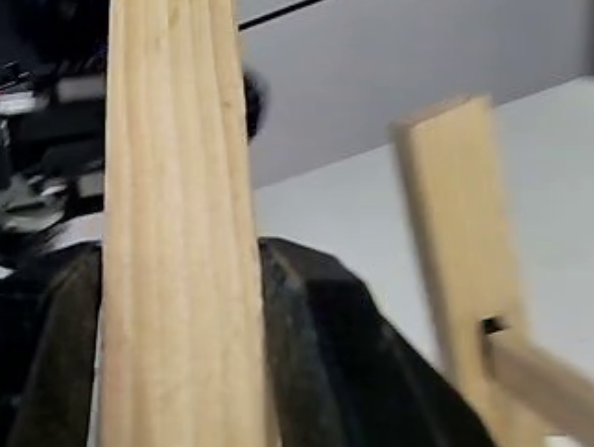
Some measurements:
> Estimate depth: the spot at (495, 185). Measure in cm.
24
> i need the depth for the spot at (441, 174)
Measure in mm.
232
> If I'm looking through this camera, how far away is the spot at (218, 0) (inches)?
5
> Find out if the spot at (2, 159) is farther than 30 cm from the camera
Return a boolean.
False
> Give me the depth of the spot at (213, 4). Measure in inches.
5
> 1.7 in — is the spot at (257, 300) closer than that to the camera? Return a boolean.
False
